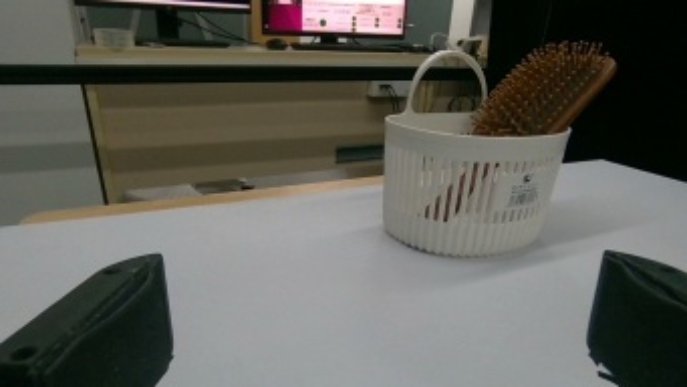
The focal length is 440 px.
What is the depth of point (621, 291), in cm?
8.3
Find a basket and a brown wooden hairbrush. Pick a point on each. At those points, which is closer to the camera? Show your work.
Basket: at (466, 184), depth ≈ 33.2 cm
Brown wooden hairbrush: at (540, 95), depth ≈ 38.3 cm
Compare the depths: 33.2 < 38.3
Closer to the camera: basket
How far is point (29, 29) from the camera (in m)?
1.108
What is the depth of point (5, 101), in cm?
116.0
